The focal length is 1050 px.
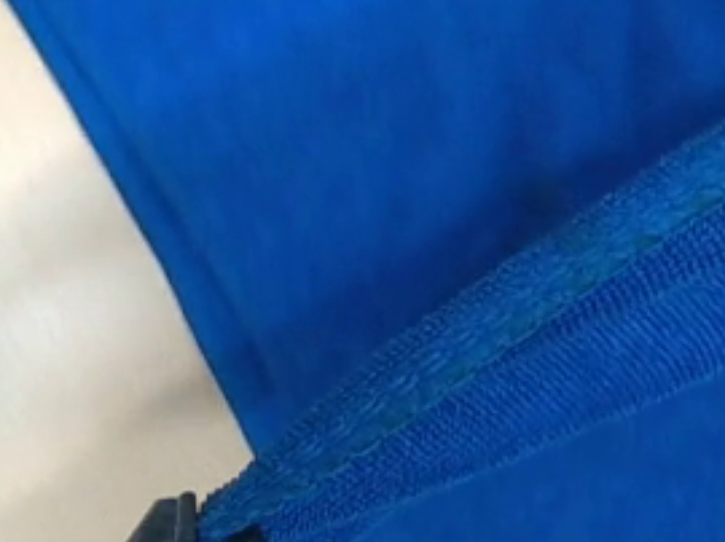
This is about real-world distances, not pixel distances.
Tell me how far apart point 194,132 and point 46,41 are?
0.132ft

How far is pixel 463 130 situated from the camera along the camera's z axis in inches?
10.42

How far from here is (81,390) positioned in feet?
0.82

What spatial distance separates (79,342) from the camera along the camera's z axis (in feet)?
0.82

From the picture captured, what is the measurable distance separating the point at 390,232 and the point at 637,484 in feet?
0.30

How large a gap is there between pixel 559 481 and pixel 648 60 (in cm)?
10.6

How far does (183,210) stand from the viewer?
0.25 metres

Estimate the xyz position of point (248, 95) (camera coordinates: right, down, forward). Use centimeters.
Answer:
(-2.8, -4.1, 25.6)

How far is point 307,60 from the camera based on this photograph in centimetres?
25.9

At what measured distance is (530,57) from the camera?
0.880 ft

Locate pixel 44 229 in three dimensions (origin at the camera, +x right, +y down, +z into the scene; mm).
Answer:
(-76, -10, 249)

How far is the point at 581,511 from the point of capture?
0.27 m

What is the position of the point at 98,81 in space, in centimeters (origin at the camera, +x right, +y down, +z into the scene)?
(-6.3, -4.4, 24.9)

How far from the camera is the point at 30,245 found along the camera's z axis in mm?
248

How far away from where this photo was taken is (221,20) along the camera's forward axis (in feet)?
0.84

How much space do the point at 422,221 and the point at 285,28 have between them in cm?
5.6

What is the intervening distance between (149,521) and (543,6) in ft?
0.60

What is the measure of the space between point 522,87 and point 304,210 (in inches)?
2.40
